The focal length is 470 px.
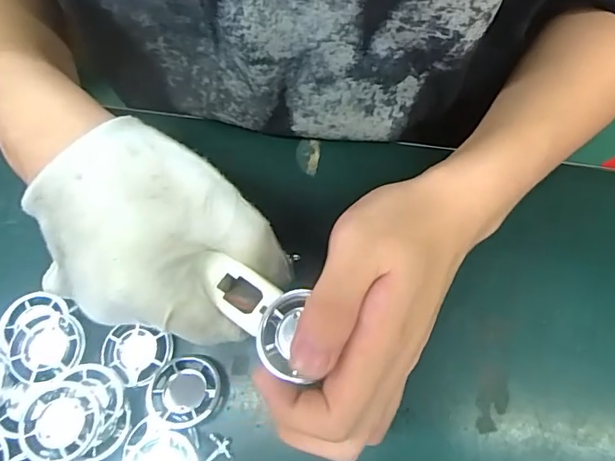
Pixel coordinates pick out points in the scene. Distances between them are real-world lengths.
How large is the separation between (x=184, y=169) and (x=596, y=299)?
260mm

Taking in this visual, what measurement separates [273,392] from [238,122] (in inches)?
7.38

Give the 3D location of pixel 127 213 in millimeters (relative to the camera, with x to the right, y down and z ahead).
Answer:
(-73, -8, 204)

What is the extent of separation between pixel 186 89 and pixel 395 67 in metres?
0.140

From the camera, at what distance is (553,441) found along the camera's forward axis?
0.270m

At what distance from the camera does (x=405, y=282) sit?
0.202 m

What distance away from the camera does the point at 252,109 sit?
30.9cm

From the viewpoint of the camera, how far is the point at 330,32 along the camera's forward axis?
0.840 feet

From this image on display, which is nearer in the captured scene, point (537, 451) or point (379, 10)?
point (379, 10)

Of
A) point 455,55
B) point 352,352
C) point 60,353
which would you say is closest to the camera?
point 352,352

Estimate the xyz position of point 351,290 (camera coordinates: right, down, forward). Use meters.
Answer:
(0.019, 0.024, 0.198)

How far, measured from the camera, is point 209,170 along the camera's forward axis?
0.720ft

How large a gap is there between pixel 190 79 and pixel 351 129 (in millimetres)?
109

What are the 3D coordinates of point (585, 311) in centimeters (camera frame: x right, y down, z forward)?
(17.6, 5.1, 28.6)

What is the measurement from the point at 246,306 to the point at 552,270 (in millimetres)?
197

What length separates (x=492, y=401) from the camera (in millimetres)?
276

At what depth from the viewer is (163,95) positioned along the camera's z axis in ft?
1.104

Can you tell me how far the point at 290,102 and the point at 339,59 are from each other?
4.5 cm

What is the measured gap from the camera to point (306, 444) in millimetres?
217

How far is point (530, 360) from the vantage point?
10.98 inches

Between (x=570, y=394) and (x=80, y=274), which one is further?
(x=570, y=394)

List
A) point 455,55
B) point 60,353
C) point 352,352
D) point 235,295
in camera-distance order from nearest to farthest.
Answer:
1. point 352,352
2. point 235,295
3. point 455,55
4. point 60,353

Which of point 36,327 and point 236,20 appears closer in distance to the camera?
point 236,20
